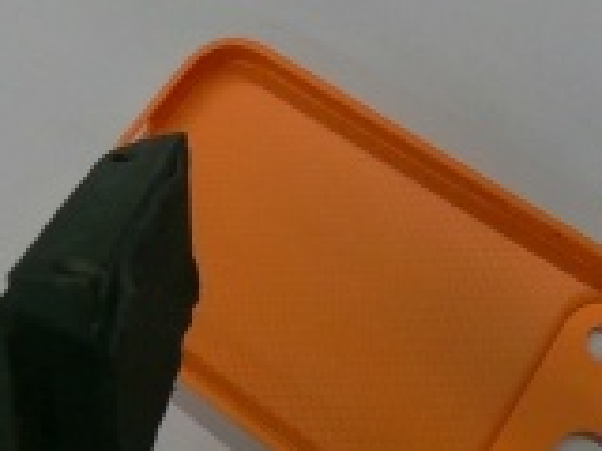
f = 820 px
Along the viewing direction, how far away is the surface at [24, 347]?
Depth: 7.2 cm.

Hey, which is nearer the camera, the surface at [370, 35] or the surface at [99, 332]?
It's the surface at [99, 332].

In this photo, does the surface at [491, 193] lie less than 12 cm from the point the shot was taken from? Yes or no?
No.

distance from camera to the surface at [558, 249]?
Roughly 18.4 cm from the viewpoint.

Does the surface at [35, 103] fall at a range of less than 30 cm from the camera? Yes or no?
Yes.

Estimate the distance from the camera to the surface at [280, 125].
I'd say 20.1 cm.

